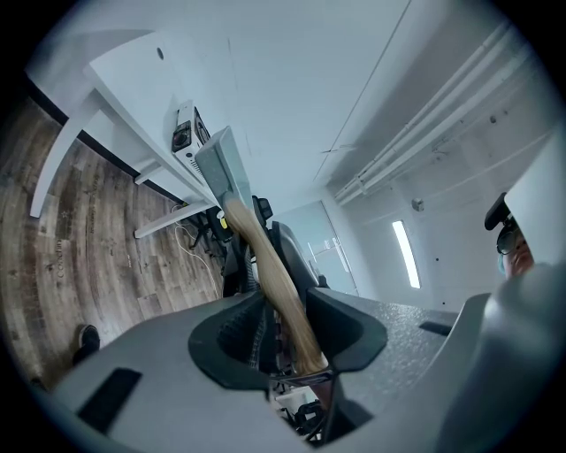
From the viewpoint of this photo, point (370, 143) is 1.76 m away.
The estimated depth of point (314, 198) from the camera is 3.06 m.
Straight-line distance, point (329, 166) to point (301, 236): 1.56 m.
Point (317, 159) and point (329, 166) differ in depth, and the closer of them is point (317, 159).
The vector from point (317, 159) to point (314, 198) has a length of 1.29 m.
In this image, the depth of point (389, 213) is roughly 2.49 m.
Point (301, 236) appears at a camera distance of 2.95 m.
